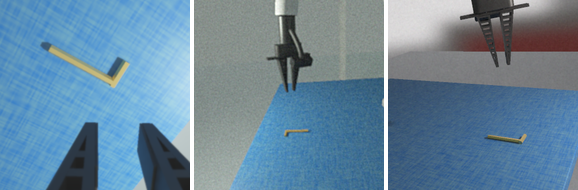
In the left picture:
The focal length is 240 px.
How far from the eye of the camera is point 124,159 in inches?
12.76

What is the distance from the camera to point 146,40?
0.265 meters

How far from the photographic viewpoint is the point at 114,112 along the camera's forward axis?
0.971 feet

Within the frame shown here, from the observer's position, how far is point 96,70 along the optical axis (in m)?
0.268

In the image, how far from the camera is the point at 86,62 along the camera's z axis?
270 mm

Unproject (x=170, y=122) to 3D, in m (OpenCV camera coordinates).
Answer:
(0.096, 0.035, 0.307)

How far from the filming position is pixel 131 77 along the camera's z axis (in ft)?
0.919

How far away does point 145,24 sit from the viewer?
25.9 centimetres

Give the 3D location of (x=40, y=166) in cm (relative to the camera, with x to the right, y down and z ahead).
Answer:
(-7.2, 9.4, 31.9)

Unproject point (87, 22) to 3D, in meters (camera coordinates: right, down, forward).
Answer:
(-0.008, -0.076, 0.254)

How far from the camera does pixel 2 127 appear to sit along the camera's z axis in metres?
0.293

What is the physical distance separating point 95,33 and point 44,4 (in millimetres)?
59

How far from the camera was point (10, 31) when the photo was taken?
0.826 ft
